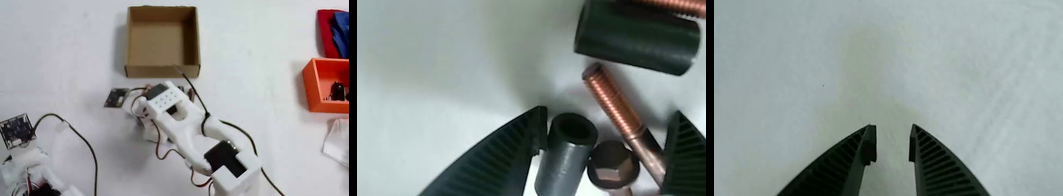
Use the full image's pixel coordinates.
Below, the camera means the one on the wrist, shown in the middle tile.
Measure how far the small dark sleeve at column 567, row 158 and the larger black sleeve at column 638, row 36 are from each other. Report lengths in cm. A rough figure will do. 6 centimetres
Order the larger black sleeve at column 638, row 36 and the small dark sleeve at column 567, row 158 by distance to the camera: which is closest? the larger black sleeve
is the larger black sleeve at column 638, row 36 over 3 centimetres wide nope
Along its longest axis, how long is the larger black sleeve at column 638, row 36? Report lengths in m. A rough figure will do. 0.04 metres
